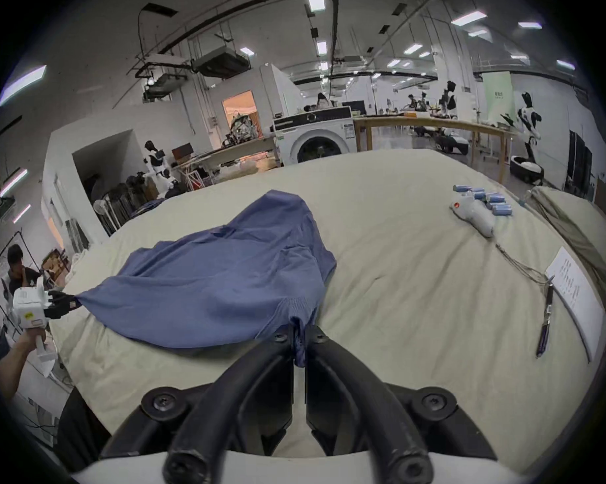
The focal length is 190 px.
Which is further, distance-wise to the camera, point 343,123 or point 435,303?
point 343,123

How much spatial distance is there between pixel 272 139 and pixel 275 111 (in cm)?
491.6

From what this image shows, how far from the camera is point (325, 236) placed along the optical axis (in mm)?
347

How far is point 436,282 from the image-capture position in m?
0.209

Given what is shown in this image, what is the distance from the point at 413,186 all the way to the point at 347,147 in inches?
39.40

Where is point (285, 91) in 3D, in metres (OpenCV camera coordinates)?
(-0.576, -5.290, 5.203)

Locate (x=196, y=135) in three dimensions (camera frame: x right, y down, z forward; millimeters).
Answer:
(-3403, -3469, 4796)

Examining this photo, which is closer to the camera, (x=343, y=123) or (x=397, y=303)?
(x=397, y=303)

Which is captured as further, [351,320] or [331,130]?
[331,130]

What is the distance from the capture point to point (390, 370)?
0.146m

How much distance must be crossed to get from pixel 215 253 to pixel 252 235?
8.6cm

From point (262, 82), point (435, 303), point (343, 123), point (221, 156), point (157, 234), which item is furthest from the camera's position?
point (262, 82)

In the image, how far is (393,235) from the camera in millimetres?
306

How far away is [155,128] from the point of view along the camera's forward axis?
11.618 feet

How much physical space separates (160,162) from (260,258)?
13.716 ft

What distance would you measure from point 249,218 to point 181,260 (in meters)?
0.188

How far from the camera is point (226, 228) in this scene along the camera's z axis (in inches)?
16.50

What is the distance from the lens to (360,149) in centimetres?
133.6

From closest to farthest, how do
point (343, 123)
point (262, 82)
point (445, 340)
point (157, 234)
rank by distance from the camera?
point (445, 340), point (157, 234), point (343, 123), point (262, 82)

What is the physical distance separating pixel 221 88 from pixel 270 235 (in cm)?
706.1

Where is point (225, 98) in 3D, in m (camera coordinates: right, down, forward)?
(-2.543, -4.810, 4.710)

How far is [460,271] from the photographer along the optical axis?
0.686 feet

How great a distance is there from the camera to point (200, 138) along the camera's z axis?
4857 millimetres
